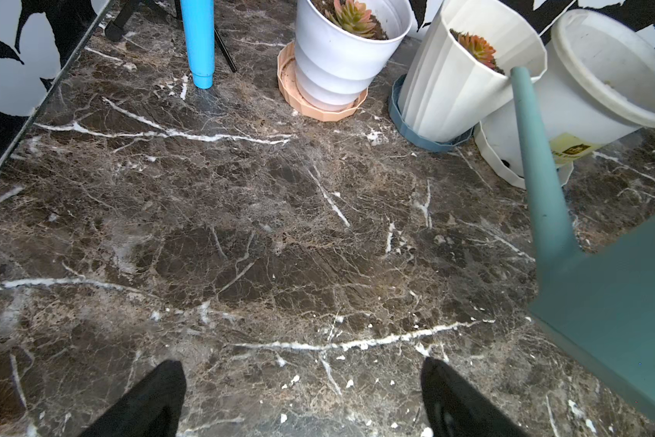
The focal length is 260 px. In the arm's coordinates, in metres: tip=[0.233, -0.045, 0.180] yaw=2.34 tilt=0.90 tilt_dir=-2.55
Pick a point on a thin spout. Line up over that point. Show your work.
Thin spout: at (556, 244)
Spot straight below the gripper: (265, 355)
Offset right in the image ≈ 0.182 m
Offset up in the image ≈ 0.066 m
Image right, in the arm's axes = (cos(yaw), sin(yaw)) = (cos(2.34), sin(2.34)) = (-0.696, 0.718)
Image up, in the arm's axes = (-sin(yaw), cos(yaw)) = (-0.718, -0.696)
Move = offset right × image right + offset up × image up = 0.182 × (-0.696, 0.718) + 0.066 × (-0.718, -0.696) = (-0.174, 0.085) m
Target = tip + move = (0.233, -0.045) + (-0.174, 0.085) = (0.059, 0.040) m
Distance to move = √((-0.174)² + 0.085²) = 0.194 m
Already lined up (within 0.02 m)? 0.194 ≥ 0.02, so no
